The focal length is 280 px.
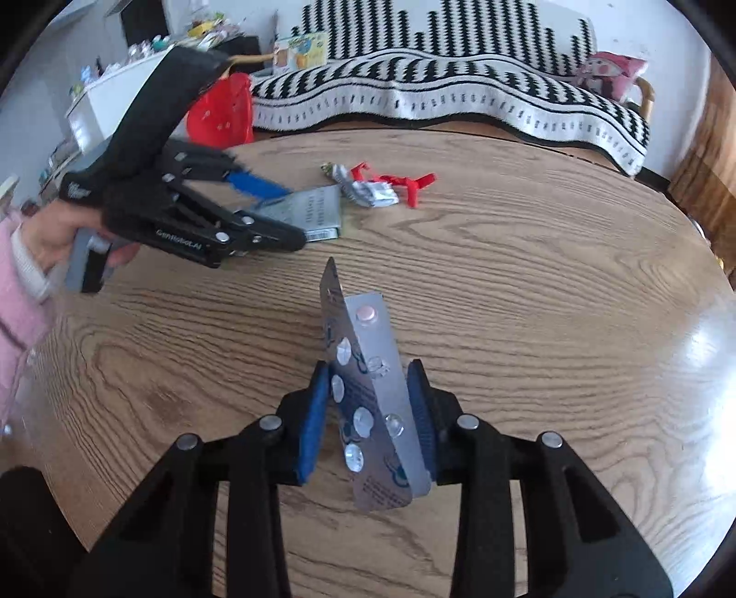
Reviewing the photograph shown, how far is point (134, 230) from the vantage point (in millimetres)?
105

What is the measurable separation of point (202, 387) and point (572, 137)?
1.009 meters

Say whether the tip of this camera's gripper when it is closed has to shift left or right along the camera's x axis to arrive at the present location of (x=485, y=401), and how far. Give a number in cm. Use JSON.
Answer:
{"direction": "right", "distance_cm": 5.4}

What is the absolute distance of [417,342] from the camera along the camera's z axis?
0.143 metres

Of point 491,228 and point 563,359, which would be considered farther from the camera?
point 491,228

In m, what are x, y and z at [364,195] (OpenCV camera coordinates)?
(-0.004, -0.080, 0.201)

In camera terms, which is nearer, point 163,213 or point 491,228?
point 163,213

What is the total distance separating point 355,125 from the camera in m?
0.784

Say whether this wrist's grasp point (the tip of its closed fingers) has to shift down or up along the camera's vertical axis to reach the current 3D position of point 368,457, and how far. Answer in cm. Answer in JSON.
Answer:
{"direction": "down", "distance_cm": 2.4}

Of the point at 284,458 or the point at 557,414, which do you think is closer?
the point at 284,458

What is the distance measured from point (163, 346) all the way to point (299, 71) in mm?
1081

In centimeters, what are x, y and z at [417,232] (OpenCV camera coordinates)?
(3.4, -4.9, 19.2)

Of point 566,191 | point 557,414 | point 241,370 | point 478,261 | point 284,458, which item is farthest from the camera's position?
point 566,191

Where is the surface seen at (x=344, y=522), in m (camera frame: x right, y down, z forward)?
(-0.010, 0.095, 0.094)

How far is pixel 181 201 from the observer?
0.128 meters

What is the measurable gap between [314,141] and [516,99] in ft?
2.170

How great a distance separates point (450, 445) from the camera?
0.074 metres

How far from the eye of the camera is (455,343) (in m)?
0.140

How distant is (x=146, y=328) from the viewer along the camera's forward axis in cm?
16.9

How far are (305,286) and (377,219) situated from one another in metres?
0.076

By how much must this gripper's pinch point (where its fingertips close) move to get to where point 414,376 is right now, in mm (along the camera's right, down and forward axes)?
(17, -7, -22)

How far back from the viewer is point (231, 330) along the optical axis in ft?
0.523

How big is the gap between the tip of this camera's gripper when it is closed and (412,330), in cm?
3.6

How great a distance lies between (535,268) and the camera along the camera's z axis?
0.534 feet

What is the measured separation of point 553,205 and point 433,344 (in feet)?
0.589

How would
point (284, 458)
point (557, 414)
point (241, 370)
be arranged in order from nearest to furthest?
point (284, 458) < point (557, 414) < point (241, 370)
